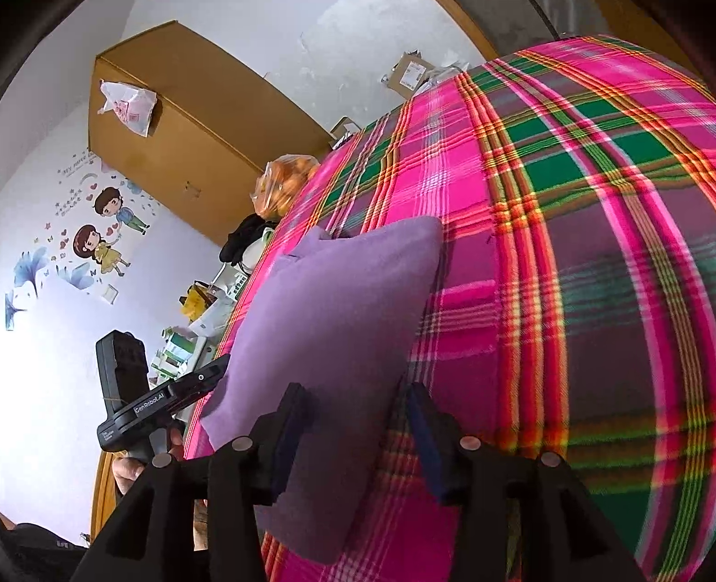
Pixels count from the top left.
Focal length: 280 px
far object the spot at (316, 264) vs the spot at (167, 303): the spot at (167, 303)
depth excess of the spot at (355, 408) over the spot at (526, 481): 6.9 cm
distance the spot at (526, 481) to the spot at (156, 401): 25.5 cm
